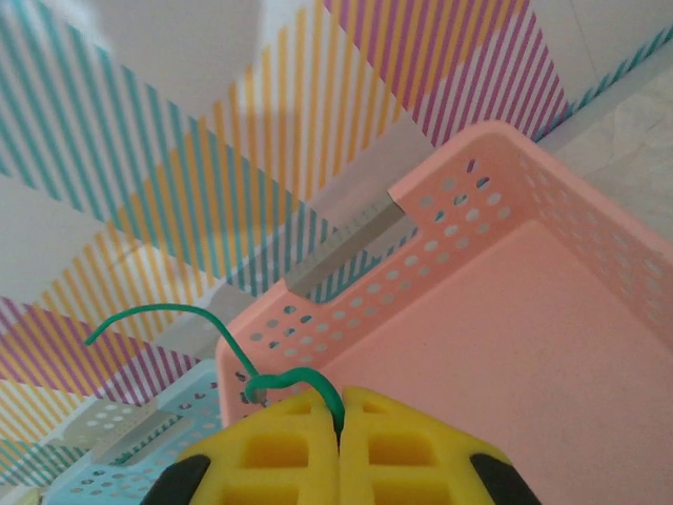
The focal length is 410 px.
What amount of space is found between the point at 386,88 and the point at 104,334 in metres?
0.268

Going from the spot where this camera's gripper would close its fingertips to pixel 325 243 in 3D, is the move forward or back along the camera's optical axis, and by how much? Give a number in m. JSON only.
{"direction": "forward", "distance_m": 0.144}

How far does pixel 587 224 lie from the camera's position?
0.173m

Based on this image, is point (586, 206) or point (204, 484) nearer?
point (204, 484)

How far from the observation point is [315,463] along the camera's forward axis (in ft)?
0.199

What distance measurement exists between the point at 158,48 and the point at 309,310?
0.161 m

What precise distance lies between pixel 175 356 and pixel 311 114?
9.35 inches

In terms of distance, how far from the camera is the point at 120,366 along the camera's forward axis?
34.3 centimetres

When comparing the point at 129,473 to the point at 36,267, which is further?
the point at 129,473

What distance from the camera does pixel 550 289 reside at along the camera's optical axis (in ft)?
0.740

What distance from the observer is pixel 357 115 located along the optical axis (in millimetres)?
247

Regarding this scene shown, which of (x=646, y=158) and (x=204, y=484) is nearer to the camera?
(x=204, y=484)

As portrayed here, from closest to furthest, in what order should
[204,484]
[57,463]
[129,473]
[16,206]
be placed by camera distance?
1. [204,484]
2. [16,206]
3. [129,473]
4. [57,463]

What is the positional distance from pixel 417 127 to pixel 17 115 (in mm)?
218

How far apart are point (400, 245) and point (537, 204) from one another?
7.7 cm

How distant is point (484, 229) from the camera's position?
246mm

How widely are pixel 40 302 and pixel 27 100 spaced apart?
143 millimetres

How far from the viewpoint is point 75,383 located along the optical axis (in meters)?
0.341

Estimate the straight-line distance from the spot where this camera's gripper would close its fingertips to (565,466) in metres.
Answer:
0.157

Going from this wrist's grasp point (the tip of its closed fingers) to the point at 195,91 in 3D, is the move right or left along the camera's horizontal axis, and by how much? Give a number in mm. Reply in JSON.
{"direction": "left", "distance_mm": 72}

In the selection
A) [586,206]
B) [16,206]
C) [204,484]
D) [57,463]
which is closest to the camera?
[204,484]

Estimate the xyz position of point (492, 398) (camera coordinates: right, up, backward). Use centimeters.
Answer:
(8.7, -7.8, -22.2)

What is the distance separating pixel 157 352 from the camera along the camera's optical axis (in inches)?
13.49

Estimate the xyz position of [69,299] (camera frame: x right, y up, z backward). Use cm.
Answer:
(-17.9, -3.1, -28.0)

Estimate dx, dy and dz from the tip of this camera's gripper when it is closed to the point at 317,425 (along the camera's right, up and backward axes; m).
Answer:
(-0.004, 0.005, 0.021)

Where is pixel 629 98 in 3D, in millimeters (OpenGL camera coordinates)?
(183, 95, -251)

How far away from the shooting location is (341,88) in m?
0.233
